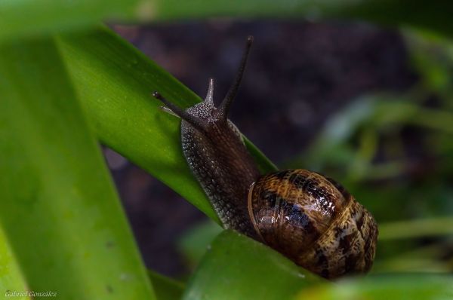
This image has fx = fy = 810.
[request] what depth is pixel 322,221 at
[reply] 171 millimetres
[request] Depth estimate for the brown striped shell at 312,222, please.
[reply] 171 millimetres
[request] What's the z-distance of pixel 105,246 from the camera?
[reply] 121 millimetres
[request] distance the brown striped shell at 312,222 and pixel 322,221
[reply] 2 millimetres
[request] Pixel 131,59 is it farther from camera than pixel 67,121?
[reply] yep
